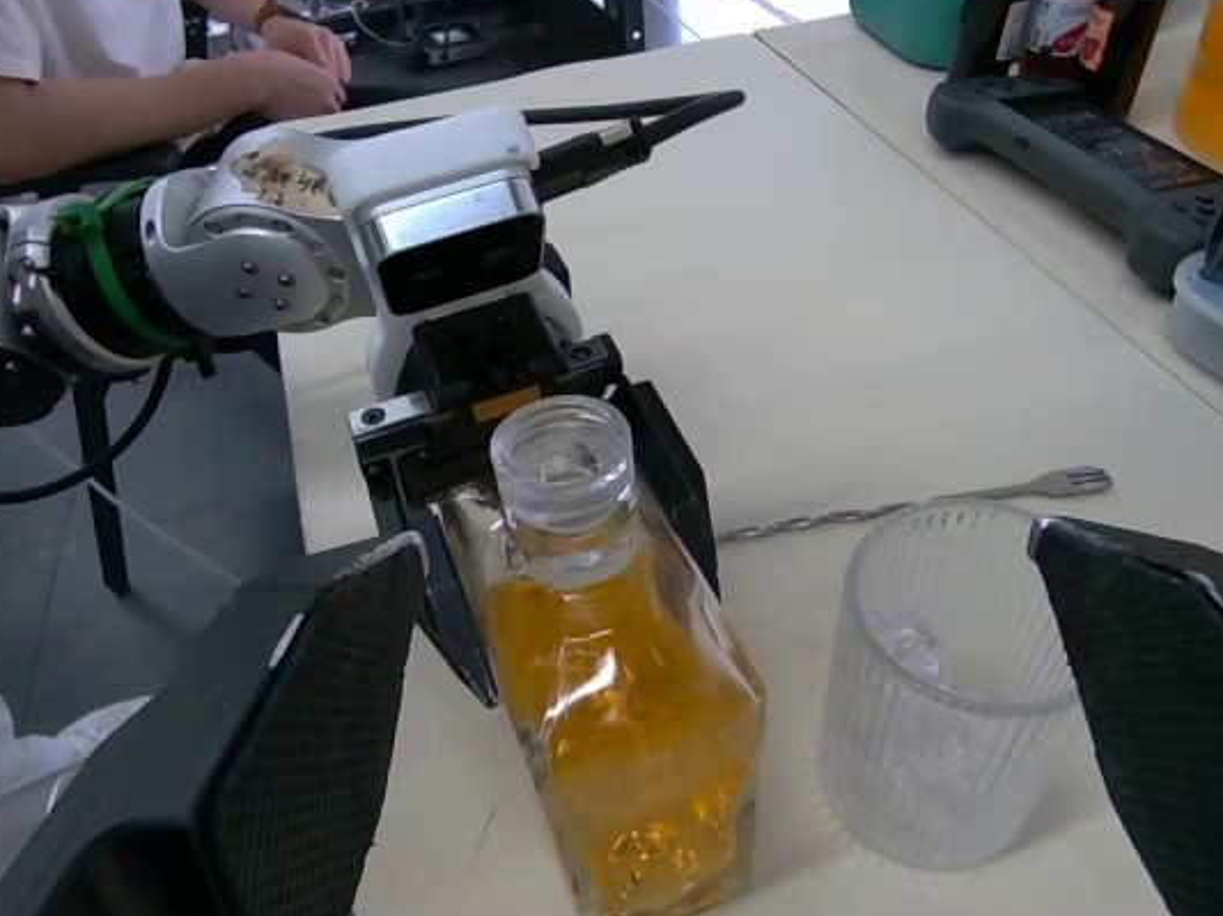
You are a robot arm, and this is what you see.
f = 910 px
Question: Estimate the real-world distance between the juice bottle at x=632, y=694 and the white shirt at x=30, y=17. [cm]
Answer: 102.8 centimeters

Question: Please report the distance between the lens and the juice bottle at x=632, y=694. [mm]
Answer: 188 millimeters

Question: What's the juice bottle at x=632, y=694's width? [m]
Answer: 0.050 meters

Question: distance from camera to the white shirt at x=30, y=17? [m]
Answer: 0.861 meters

